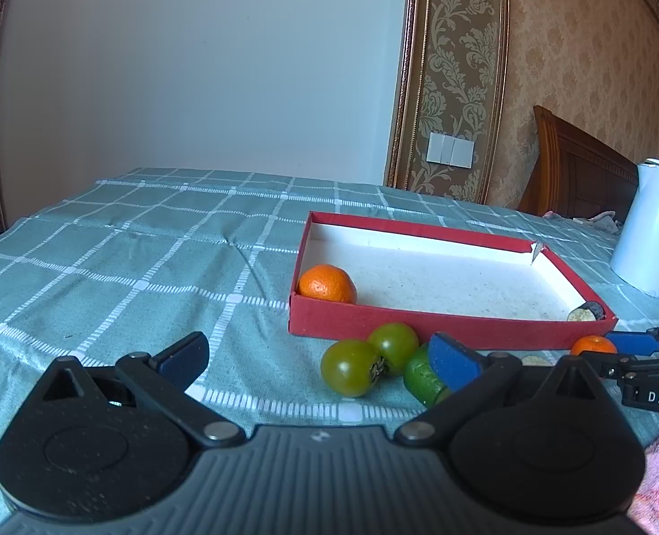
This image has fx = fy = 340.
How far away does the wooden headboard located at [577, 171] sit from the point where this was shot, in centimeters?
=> 107.7
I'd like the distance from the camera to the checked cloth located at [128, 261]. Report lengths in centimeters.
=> 29.1
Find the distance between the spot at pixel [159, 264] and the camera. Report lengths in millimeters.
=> 295
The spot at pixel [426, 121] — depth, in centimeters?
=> 86.8
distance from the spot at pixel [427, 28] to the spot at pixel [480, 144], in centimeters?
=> 40.8
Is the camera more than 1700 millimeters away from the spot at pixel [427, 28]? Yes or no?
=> no
